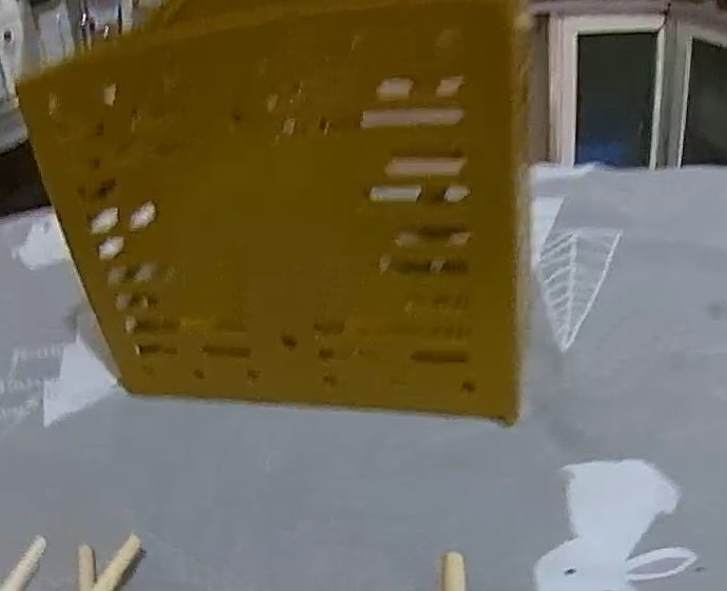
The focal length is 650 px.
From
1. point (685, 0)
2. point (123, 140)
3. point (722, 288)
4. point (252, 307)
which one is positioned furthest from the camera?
point (685, 0)

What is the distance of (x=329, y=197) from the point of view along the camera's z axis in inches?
7.00

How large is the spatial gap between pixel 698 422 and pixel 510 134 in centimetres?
10.9

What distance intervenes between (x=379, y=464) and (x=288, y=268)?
65 mm

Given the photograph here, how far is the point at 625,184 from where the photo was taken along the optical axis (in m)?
0.33

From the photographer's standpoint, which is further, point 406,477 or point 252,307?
point 252,307

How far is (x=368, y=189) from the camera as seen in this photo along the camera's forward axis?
0.570 ft

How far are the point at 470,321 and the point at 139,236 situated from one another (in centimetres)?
10.8

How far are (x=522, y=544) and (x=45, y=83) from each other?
195 mm

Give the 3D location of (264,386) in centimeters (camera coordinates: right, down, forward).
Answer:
(-3.4, 3.0, 22.2)

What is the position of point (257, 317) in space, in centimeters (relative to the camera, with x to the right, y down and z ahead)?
(-3.4, 0.6, 20.6)

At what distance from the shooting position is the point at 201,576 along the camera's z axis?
0.541 feet

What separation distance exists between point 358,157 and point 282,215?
29mm

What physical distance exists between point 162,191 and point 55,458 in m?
0.11

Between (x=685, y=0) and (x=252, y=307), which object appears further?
(x=685, y=0)

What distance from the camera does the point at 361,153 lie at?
16.9 centimetres

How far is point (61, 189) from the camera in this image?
200 millimetres

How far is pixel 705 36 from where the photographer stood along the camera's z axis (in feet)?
3.88

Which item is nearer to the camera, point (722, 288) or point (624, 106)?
point (722, 288)

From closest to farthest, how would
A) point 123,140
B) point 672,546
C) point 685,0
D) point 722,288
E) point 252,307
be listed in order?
point 672,546 → point 123,140 → point 252,307 → point 722,288 → point 685,0

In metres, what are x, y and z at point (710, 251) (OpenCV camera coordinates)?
(0.154, -0.027, 0.265)

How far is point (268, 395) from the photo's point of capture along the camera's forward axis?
8.79 inches

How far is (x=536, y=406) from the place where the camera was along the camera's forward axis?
0.20m
